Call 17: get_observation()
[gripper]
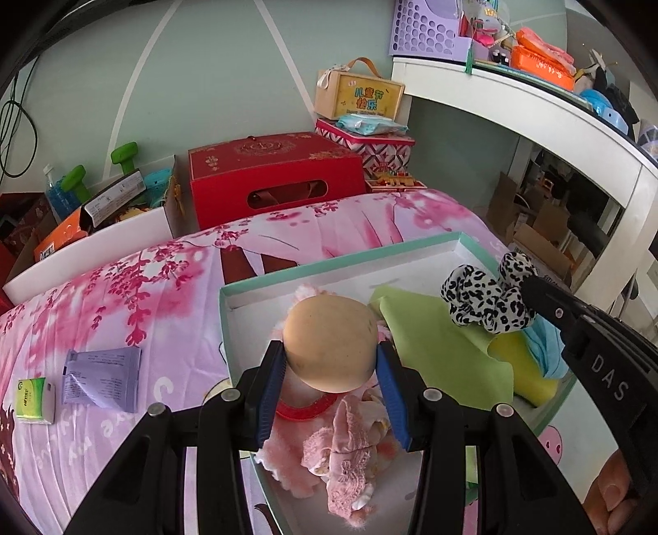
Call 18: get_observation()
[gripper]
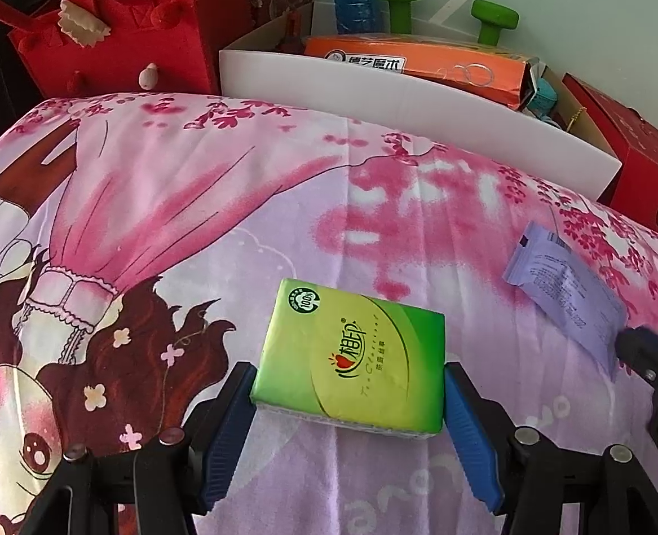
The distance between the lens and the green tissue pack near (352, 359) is 108 mm.
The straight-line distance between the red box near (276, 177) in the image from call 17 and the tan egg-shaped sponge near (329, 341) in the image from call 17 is 367 mm.
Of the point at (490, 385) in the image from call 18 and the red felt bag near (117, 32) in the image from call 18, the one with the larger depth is the red felt bag near (117, 32) in the image from call 18.
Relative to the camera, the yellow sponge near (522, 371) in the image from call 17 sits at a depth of 152 mm.
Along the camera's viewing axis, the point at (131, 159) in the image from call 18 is 212 mm out.
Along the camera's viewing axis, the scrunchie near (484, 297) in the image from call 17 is 133 mm out.
